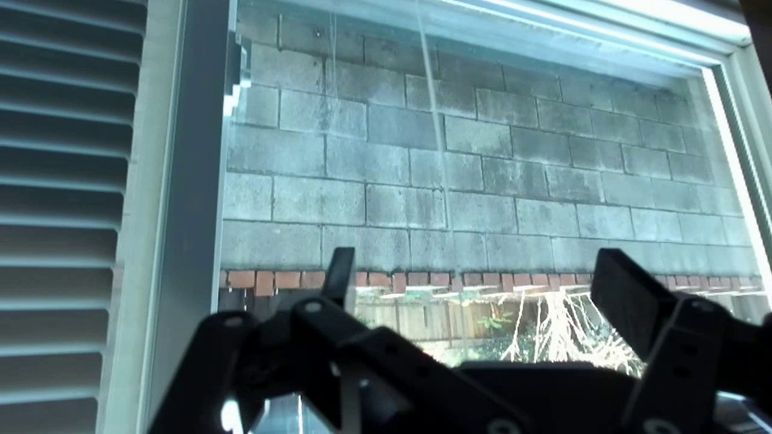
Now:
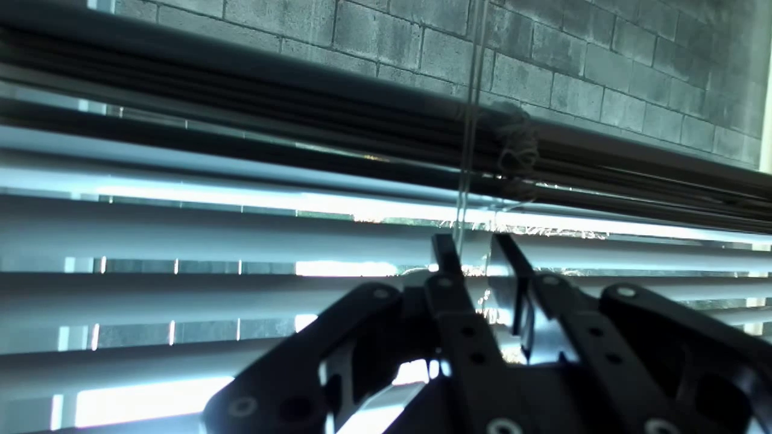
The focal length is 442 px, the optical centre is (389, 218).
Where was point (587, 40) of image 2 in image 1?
[599, 169]
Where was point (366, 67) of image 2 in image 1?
[398, 235]
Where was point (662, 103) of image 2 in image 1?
[694, 210]
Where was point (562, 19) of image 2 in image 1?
[570, 157]
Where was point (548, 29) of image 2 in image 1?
[559, 168]
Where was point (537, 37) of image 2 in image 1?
[550, 177]
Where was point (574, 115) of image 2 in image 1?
[607, 239]
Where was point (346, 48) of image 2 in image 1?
[378, 223]
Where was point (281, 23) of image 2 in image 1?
[321, 214]
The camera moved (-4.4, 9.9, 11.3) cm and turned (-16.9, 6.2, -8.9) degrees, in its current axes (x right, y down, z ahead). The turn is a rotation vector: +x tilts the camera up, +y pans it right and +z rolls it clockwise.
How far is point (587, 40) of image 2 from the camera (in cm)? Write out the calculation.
Match in image 1: (599, 169)
Lens distortion: small
Without the rotation = (599, 169) rotated by (16.9, -6.2, 8.9) degrees = (570, 66)
Shift in y = 66 - 40 = 26 px
Pixels from centre = 66 - 218 = -152 px
Depth = (focal length × move down - pixels from centre × move ahead) / shift = (442 × 9.9 - (-152) × 11.3) / 26 = (4375.8 - (-1717.6)) / 26 = 6093.4 / 26 = 234.4 cm
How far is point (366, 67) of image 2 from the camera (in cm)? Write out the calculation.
Match in image 1: (398, 235)
Lens distortion: small
Without the rotation = (398, 235) rotated by (16.9, -6.2, 8.9) degrees = (357, 100)
Shift in y = 100 - 67 = 33 px
Pixels from centre = 100 - 218 = -118 px
Depth = (focal length × move down - pixels from centre × move ahead) / shift = (442 × 9.9 - (-118) × 11.3) / 33 = (4375.8 - (-1333.4)) / 33 = 5709.2 / 33 = 173.0 cm
